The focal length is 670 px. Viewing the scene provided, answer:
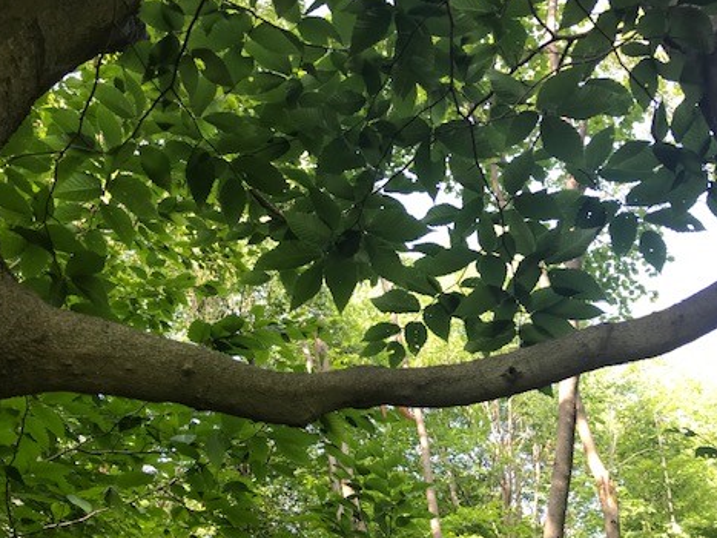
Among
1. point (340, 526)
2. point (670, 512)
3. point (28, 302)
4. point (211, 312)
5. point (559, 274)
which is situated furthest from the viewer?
point (670, 512)

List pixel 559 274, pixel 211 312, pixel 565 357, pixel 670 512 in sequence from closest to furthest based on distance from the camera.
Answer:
pixel 565 357 < pixel 559 274 < pixel 211 312 < pixel 670 512

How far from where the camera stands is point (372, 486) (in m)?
2.84

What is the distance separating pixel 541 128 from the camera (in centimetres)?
144

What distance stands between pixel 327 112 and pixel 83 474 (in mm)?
1601

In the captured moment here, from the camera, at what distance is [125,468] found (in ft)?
8.60

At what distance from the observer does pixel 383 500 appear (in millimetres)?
3026

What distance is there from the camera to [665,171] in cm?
168

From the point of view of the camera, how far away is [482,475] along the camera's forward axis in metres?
20.5

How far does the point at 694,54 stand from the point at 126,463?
2214 mm

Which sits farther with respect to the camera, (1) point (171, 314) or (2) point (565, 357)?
(1) point (171, 314)

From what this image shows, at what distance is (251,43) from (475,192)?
27.2 inches

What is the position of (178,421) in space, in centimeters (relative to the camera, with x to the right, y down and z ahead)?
(-63, 53, 231)

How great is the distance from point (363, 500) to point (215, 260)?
2.44m

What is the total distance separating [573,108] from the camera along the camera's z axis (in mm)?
1424

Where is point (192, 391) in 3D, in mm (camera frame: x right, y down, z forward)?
(-226, 166, 906)

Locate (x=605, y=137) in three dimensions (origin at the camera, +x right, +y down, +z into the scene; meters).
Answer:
(0.57, -0.30, 1.57)

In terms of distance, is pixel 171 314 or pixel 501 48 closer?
pixel 501 48

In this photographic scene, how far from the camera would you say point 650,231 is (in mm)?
1810

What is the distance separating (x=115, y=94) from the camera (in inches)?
61.0

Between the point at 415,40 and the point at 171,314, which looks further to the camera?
the point at 171,314

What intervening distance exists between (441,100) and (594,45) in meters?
0.42

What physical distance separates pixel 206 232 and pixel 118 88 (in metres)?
0.54
